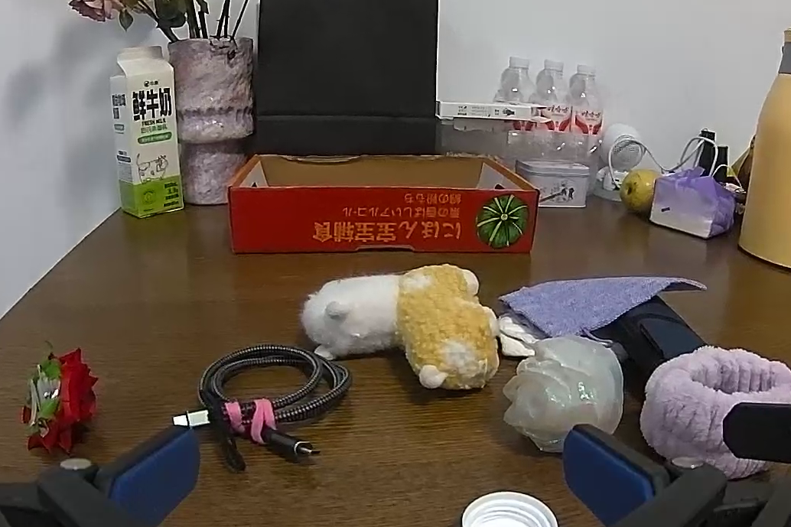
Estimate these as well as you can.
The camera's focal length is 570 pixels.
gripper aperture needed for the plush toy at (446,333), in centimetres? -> Looks like 6.2 centimetres.
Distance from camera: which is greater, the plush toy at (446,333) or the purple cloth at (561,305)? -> The purple cloth is further away.
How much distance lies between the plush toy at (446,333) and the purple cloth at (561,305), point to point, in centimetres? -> I'd say 11.6 centimetres.
